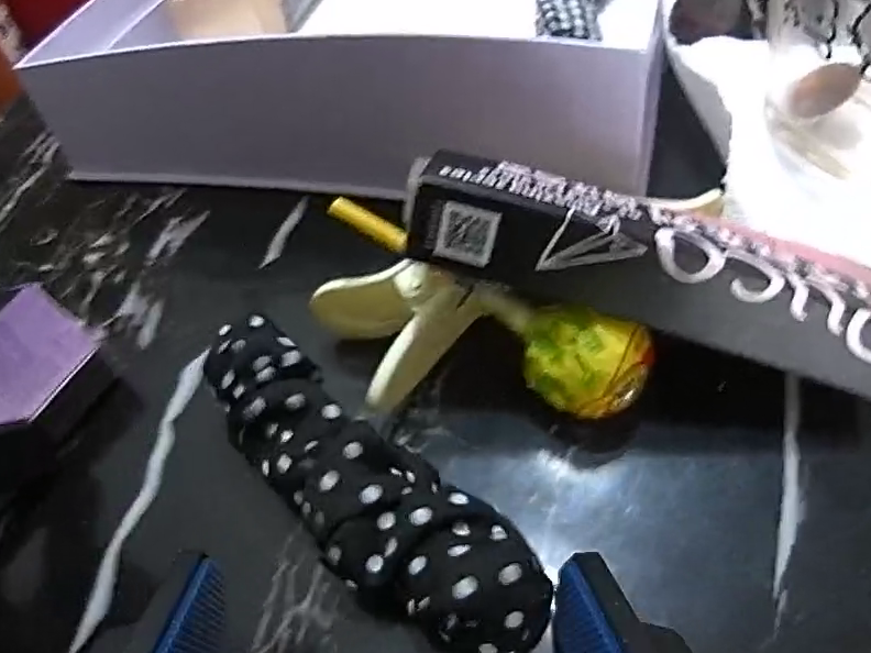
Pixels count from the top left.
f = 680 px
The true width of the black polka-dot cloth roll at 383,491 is 0.031 meters.
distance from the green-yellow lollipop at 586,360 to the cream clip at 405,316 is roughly 0.049 meters
